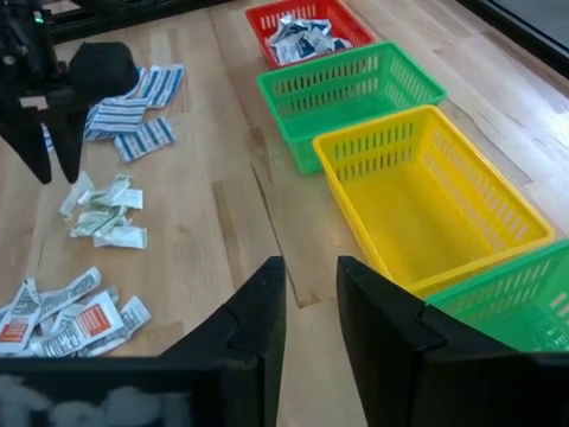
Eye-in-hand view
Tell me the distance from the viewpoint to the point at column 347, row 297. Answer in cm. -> About 9.3 cm.
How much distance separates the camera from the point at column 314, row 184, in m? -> About 0.367 m.
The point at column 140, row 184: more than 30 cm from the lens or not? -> Yes.
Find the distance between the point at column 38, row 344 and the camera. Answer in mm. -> About 287 mm.
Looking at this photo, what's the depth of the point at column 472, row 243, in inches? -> About 11.9 in.
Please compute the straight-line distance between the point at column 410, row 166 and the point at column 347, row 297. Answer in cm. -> About 29.2 cm.
